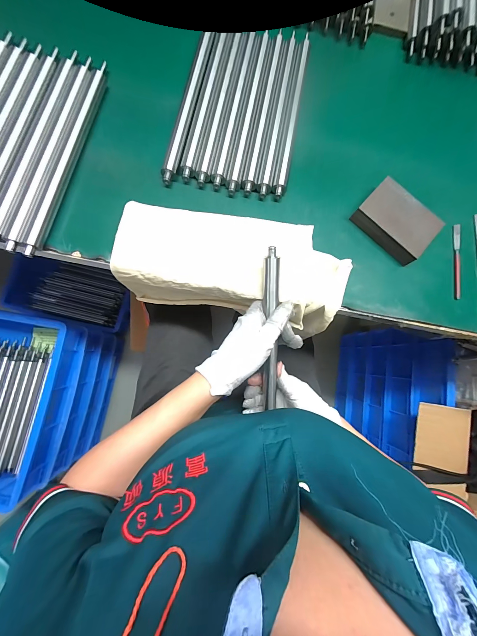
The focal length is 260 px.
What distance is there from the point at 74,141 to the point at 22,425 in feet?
2.056

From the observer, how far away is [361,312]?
33.0 centimetres

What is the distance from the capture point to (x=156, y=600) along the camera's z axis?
0.138 m

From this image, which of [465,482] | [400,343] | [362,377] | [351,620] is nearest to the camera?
[351,620]

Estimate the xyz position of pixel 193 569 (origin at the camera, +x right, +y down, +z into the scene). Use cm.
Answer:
(-2.6, 14.4, 15.0)

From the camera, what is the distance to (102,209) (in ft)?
1.011

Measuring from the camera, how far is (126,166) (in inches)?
13.04

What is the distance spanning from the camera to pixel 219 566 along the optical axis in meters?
0.149

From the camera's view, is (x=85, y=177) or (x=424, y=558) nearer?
(x=424, y=558)

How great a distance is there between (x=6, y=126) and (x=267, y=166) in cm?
31.7

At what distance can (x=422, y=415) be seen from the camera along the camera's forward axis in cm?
52.2

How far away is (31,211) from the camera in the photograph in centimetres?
29.4

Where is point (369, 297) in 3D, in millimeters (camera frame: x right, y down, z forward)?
(169, -27, 338)

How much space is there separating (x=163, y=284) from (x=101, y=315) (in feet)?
2.420

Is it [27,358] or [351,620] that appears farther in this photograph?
[27,358]

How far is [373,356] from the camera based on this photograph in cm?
84.7

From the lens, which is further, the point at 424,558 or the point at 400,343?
the point at 400,343

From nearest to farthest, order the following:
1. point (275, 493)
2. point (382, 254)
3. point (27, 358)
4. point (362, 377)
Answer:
point (275, 493)
point (382, 254)
point (27, 358)
point (362, 377)

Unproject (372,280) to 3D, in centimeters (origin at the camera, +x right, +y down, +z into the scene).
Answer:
(17.7, -4.9, 34.4)

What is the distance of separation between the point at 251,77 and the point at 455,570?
0.528m

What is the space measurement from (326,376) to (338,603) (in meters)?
0.973

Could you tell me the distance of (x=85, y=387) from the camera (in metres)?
0.774

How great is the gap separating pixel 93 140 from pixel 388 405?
2.895ft
